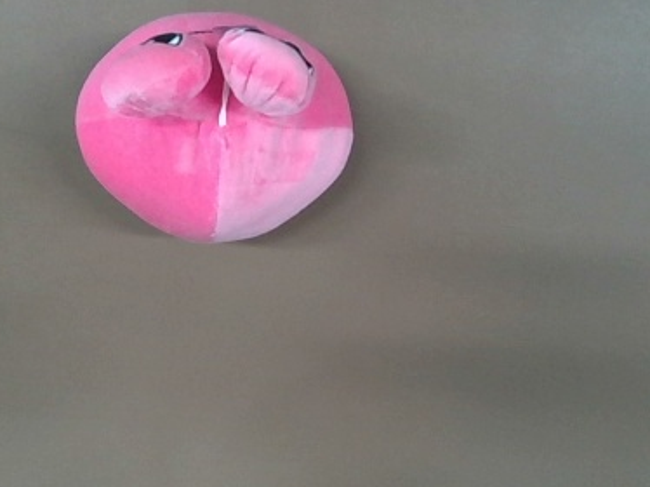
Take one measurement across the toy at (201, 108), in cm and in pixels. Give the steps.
True size ≈ 15.9 cm
Edges: (128, 35), (301, 208)
Apparent size = sqrt((301 - 128)^2 + (208 - 35)^2) = 245 px
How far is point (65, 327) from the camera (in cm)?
58.2
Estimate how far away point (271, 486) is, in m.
0.620
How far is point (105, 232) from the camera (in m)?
0.557
